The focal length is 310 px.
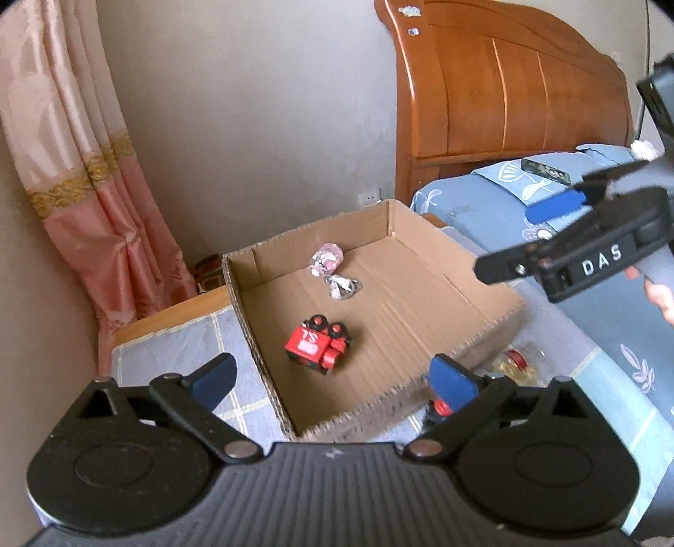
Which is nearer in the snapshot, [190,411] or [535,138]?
[190,411]

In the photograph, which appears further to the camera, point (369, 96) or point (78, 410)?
point (369, 96)

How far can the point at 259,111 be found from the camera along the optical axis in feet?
2.44

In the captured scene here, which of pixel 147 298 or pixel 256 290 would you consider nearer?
pixel 256 290

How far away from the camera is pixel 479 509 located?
4.0cm

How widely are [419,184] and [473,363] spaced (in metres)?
0.69

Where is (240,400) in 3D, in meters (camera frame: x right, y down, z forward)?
(-0.095, 0.122, 0.297)

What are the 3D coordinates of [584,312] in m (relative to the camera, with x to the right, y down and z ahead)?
(0.491, 0.059, 0.466)

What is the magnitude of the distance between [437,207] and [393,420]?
64.0 cm

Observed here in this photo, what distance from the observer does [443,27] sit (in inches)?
24.39

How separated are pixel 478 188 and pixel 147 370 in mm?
876

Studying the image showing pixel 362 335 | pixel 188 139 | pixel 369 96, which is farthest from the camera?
pixel 369 96

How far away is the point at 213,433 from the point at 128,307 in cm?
61.0

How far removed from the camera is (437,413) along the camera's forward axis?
249 mm

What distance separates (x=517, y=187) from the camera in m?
0.72

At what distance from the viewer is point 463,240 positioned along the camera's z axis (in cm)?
47.4

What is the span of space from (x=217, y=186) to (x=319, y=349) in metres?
0.71

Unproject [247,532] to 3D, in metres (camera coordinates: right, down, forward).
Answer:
(-0.014, 0.040, 0.037)

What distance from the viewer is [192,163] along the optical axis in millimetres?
760

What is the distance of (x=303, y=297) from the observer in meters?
0.39

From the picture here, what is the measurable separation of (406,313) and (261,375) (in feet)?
0.61

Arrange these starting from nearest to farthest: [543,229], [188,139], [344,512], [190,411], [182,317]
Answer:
[344,512] < [190,411] < [182,317] < [543,229] < [188,139]

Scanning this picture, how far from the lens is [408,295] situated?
0.37m
